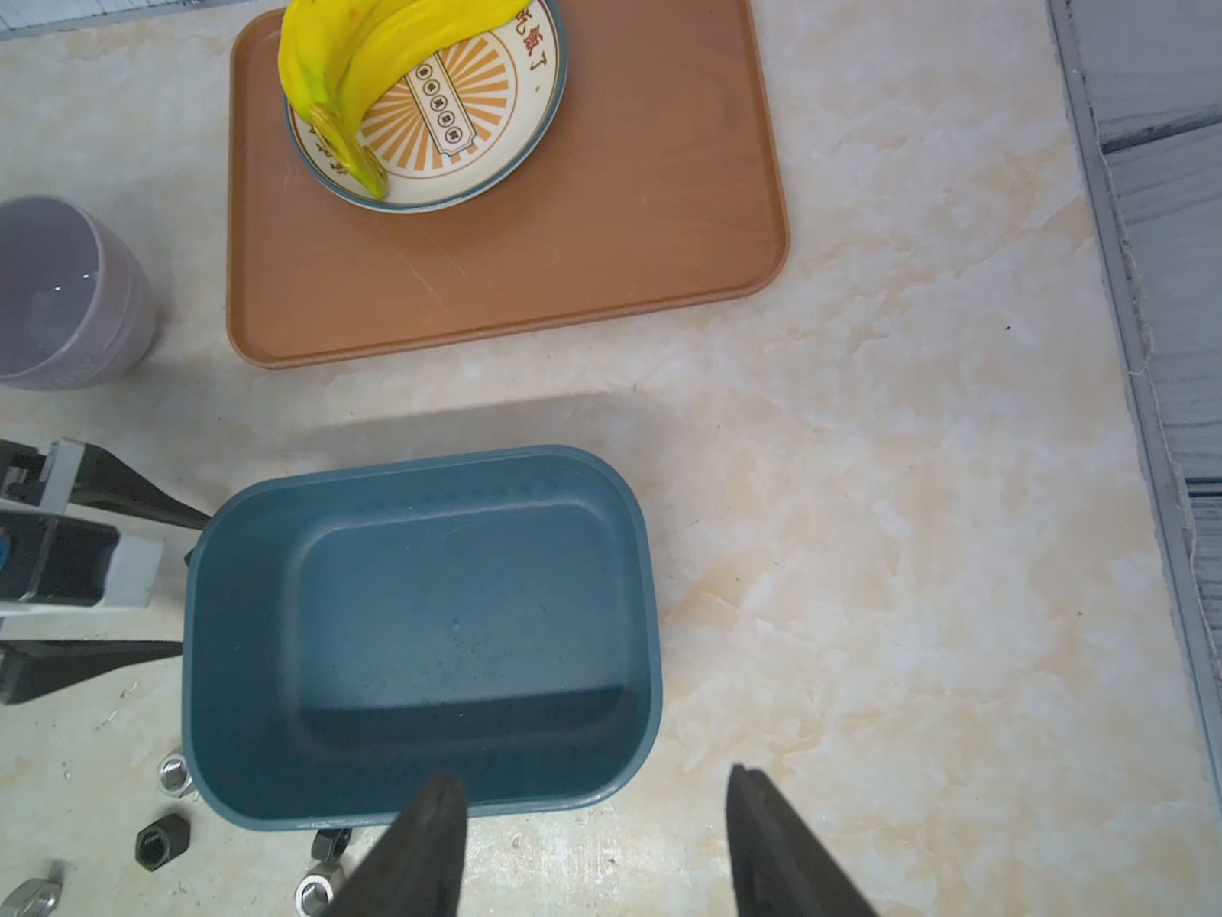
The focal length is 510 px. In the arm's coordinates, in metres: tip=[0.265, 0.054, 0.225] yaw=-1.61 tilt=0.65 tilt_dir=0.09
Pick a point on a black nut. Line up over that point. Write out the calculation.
Black nut: at (162, 838)
Spot straight below the gripper: (635, 652)
Offset right in the picture ~ -0.289 m
Offset up in the picture ~ -0.109 m
Picture right, in the arm's axes = (cos(yaw), sin(yaw)) = (cos(-1.61), sin(-1.61)) = (-0.039, -0.999)
Picture up, in the arm's axes = (-sin(yaw), cos(yaw)) = (0.999, -0.039)
Move = offset right * picture right + offset up * picture up = -0.289 * (-0.039, -0.999) + (-0.109) * (0.999, -0.039) = (-0.098, 0.293) m
Goal = tip + move = (0.265, 0.054) + (-0.098, 0.293) = (0.167, 0.347) m
Length of the move = sqrt((-0.098)**2 + 0.293**2) = 0.309 m
Lined up already (within 0.02 m)? 0.309 >= 0.02, so no
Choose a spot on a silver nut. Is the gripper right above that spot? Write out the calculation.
Silver nut: at (320, 886)
Spot straight below the gripper: (635, 652)
Offset right in the picture ~ -0.188 m
Offset up in the picture ~ -0.131 m
Picture right, in the arm's axes = (cos(yaw), sin(yaw)) = (cos(-1.61), sin(-1.61)) = (-0.039, -0.999)
Picture up, in the arm's axes = (-sin(yaw), cos(yaw)) = (0.999, -0.039)
Move = offset right * picture right + offset up * picture up = -0.188 * (-0.039, -0.999) + (-0.131) * (0.999, -0.039) = (-0.124, 0.193) m
Goal = tip + move = (0.265, 0.054) + (-0.124, 0.193) = (0.141, 0.247) m
Length of the move = sqrt((-0.124)**2 + 0.193**2) = 0.229 m
Lined up (within 0.02 m)? 0.229 >= 0.02, so no
